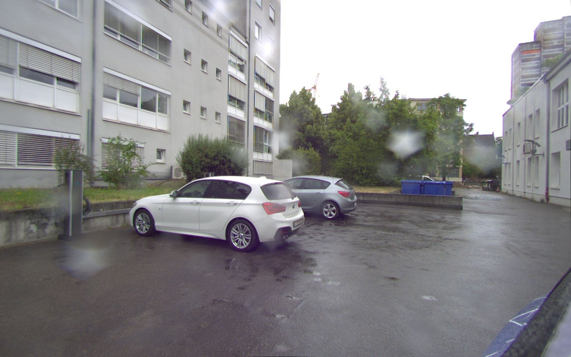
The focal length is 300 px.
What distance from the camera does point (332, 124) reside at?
4181 centimetres

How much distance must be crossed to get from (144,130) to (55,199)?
8.44 metres

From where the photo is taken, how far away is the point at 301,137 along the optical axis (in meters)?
38.7

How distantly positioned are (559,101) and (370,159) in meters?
12.7

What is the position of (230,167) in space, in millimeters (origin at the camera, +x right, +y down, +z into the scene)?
(-2461, -352, 14149)

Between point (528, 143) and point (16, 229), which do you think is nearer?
point (16, 229)

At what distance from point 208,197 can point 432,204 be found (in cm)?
1138

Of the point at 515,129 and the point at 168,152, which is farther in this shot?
the point at 515,129

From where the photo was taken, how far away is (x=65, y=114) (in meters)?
11.8

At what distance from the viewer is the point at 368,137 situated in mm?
24841

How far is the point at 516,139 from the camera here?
96.0ft

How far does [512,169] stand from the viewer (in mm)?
31507

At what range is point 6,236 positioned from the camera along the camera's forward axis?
559cm

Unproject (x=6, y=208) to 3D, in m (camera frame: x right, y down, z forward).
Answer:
(-5.54, 0.65, 5.96)

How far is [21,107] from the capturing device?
10375 millimetres

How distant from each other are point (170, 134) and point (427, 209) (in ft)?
46.0

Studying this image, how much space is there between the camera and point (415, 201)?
46.1 feet

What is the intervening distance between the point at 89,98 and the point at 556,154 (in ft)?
91.3

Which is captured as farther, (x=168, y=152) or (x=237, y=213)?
(x=168, y=152)

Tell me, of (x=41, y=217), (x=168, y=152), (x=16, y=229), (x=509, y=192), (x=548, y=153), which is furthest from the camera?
(x=509, y=192)

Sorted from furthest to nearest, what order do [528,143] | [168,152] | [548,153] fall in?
[528,143] > [548,153] > [168,152]

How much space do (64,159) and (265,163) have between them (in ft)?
70.1

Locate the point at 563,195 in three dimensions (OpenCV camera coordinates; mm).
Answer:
(17724, 1248, 18586)
